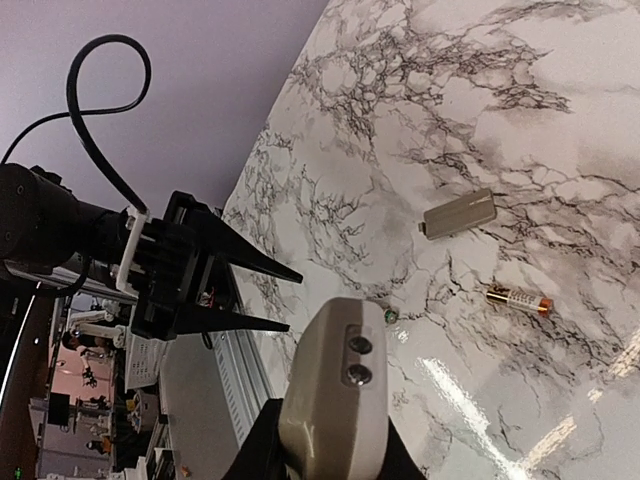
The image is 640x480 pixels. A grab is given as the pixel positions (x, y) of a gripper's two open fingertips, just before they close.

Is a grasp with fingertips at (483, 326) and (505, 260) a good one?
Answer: Yes

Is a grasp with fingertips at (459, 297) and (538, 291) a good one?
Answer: No

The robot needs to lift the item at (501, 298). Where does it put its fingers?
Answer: [[513, 327], [527, 274]]

